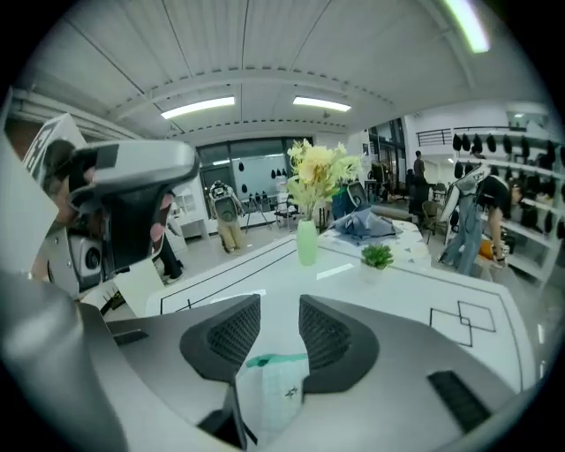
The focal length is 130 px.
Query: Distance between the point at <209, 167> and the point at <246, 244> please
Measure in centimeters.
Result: 241.6 centimeters.
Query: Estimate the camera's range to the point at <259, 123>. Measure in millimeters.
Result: 2943 millimeters.
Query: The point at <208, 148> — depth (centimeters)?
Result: 307.9 centimeters.
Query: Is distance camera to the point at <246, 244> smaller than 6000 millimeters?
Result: Yep.
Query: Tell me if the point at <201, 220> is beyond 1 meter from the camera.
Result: Yep.
